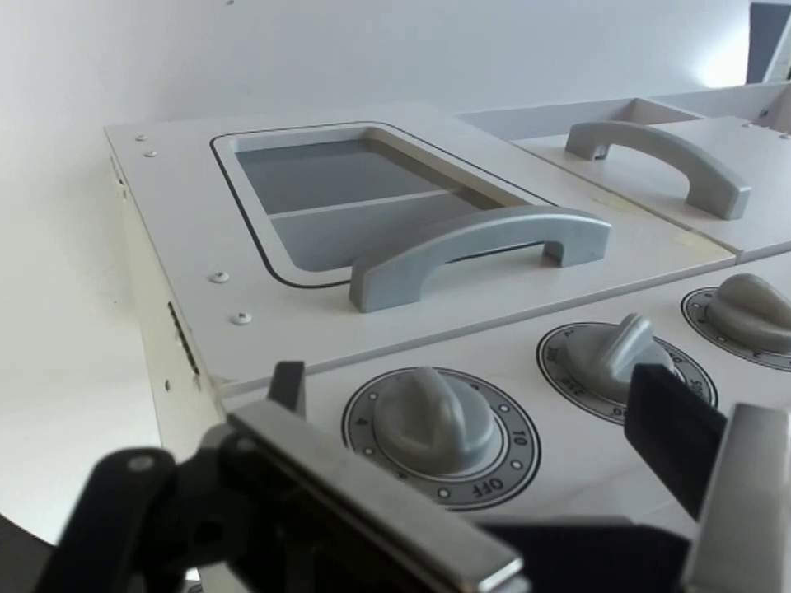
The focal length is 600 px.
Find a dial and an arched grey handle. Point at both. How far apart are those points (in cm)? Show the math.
Dial: at (435, 422), depth: about 17.0 cm
Arched grey handle: at (390, 270), depth: about 23.0 cm
Difference in the image plane: about 4.7 cm
Depth difference = 23.0 - 17.0 = 6.0 cm
Straight-line distance = sqrt(difference in the image plane^2 + depth difference^2) = sqrt(4.7^2 + 6.0^2) = 7.6 cm
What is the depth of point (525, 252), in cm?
28.3
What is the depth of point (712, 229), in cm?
31.3
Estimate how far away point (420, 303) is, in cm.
24.2
